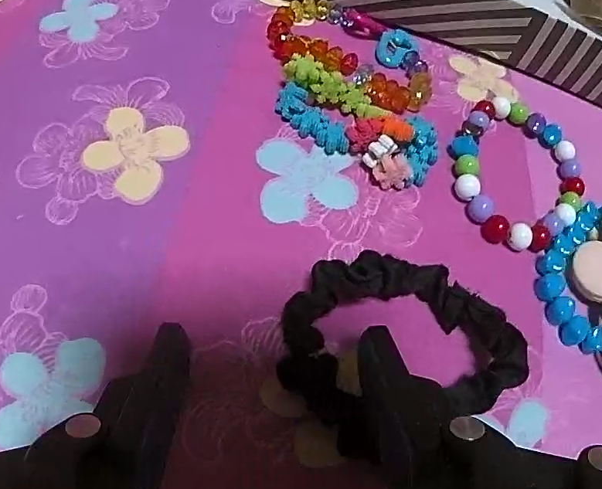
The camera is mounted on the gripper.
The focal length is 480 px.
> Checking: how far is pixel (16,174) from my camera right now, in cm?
14.8
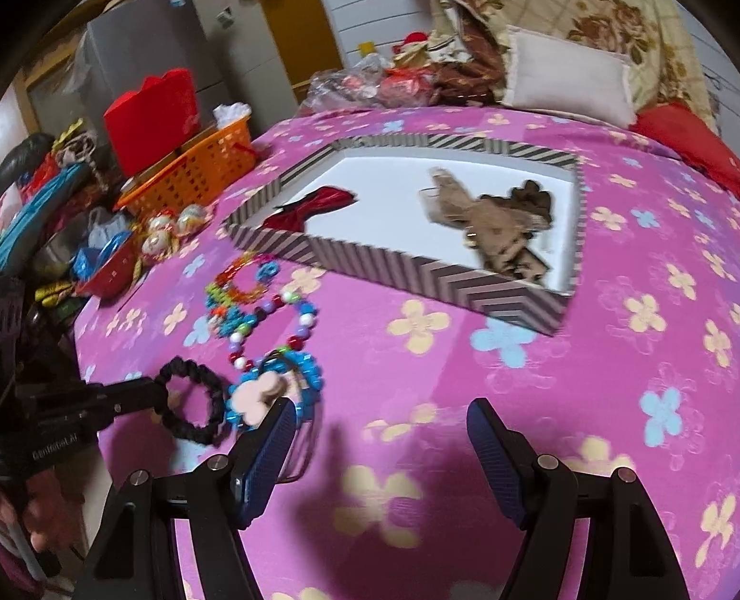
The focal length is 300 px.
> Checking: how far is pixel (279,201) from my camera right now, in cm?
34.8
